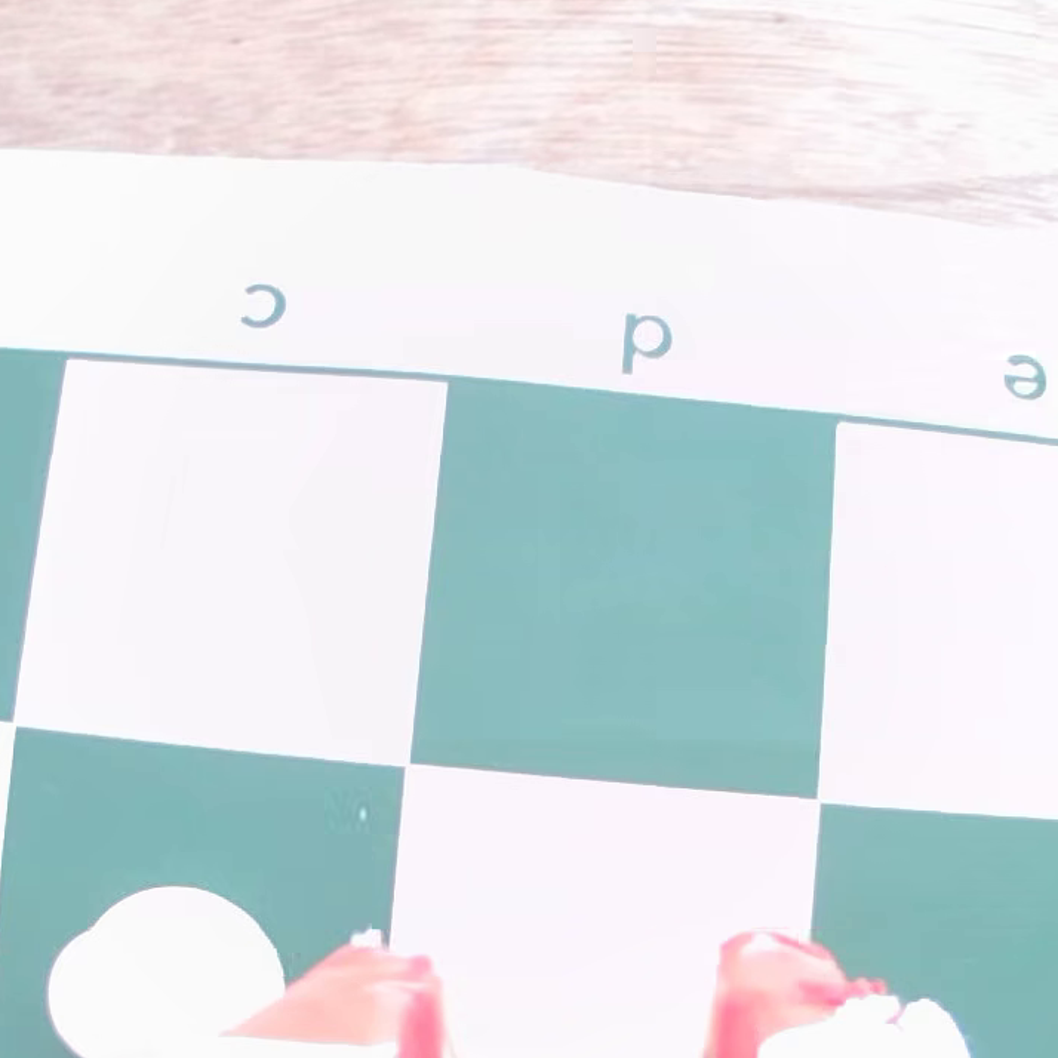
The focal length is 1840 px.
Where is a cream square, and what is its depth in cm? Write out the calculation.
Position in the image: (224, 627)
Edges: (42, 535), (426, 575)
Span in pixels = sqrt((426 - 42)**2 + (575 - 535)**2) = 386 px
Physical span ~ 3.7 cm
Depth = focal length * physical span / span in pixels = 1840 * 3.7 / 386 = 17.6 cm
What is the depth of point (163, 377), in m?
0.17
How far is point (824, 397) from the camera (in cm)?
17.4
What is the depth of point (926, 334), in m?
0.17
